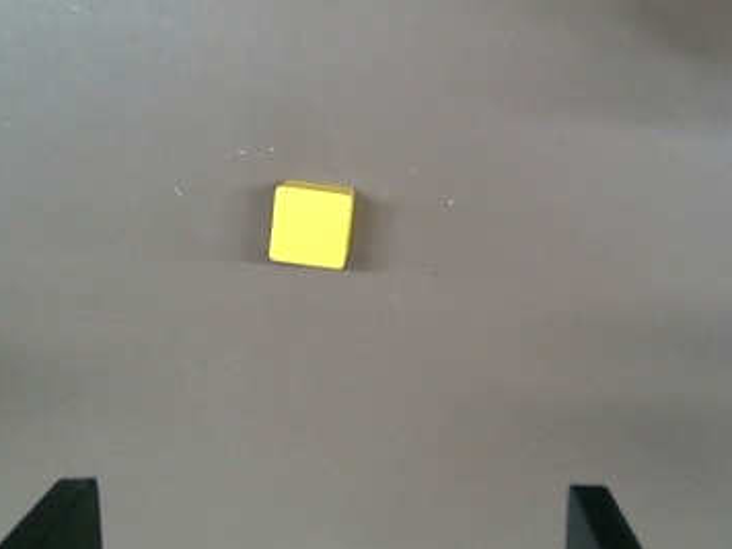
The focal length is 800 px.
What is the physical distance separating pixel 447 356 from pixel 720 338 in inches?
7.81

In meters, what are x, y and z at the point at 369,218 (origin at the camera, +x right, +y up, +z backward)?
(0.003, 0.040, -0.563)

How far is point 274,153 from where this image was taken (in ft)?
1.823

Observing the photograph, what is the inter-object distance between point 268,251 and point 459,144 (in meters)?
0.155

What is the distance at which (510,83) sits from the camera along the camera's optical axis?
0.538 m

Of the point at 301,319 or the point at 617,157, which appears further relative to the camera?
the point at 301,319

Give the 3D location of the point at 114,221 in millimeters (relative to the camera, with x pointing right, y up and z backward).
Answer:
(-179, 39, -571)

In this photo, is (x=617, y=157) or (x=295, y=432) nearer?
(x=617, y=157)

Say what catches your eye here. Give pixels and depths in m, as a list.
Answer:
- block (311, 225): 0.516 m

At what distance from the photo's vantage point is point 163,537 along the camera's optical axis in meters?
0.623

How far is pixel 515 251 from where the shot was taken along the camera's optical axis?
56.3cm

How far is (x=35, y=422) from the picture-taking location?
23.89 inches

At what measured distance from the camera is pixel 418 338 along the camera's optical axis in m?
0.580

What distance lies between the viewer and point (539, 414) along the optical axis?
589 millimetres

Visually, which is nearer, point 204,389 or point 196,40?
point 196,40

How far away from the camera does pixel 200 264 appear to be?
0.575 meters

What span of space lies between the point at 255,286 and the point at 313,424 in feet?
0.365

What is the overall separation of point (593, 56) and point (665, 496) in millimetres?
329
